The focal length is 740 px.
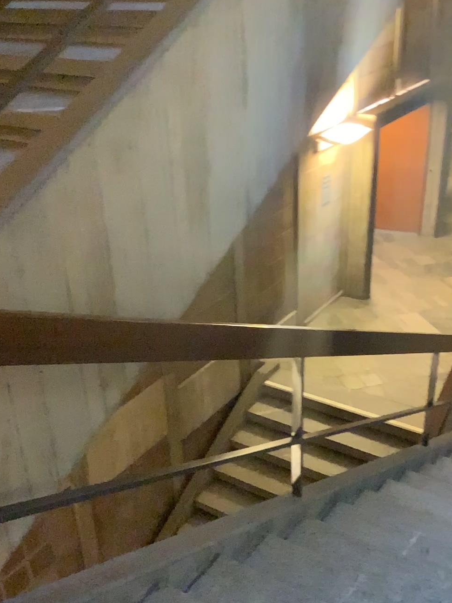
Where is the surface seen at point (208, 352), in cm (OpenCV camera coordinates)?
(-5, 16, 224)

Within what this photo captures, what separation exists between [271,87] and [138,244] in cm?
85

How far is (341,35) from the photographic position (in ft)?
9.54

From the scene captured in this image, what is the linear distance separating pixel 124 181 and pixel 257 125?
2.35 ft

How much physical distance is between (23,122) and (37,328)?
1512 mm

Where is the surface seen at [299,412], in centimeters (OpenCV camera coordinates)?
(36, 53, 355)

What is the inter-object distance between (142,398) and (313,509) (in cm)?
131

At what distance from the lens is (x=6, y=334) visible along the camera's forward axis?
1.57 meters

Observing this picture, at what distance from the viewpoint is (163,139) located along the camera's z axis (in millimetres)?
2201

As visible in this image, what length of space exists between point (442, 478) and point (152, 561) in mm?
2548

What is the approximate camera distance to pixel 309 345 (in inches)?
109

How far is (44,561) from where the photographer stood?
208cm

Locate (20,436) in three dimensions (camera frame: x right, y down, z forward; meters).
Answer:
(-0.54, 0.36, 1.95)

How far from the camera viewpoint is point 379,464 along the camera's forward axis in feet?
13.8

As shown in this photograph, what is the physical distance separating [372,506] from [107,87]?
248 centimetres

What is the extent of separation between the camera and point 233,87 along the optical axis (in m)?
2.46

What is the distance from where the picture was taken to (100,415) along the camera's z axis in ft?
7.25

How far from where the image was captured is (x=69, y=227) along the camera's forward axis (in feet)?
6.48
